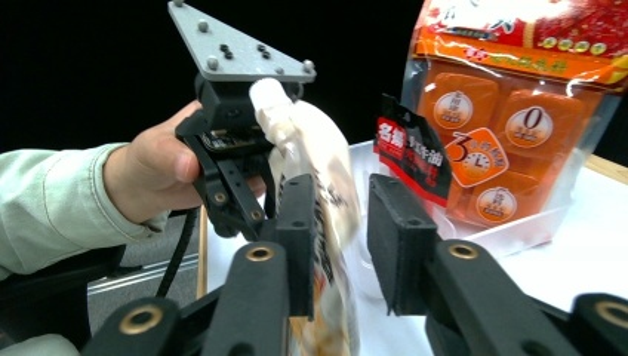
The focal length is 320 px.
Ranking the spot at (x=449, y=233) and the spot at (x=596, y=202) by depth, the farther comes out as the spot at (x=596, y=202).
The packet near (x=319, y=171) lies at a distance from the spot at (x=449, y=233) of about 185 millimeters.
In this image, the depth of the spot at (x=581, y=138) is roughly 284 millimeters.
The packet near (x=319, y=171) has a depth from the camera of 133 millimeters.
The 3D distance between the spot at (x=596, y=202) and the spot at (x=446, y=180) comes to 254 millimeters.
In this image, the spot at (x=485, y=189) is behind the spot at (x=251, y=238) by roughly 147 millimeters.
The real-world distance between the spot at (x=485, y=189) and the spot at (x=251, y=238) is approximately 254 millimeters.
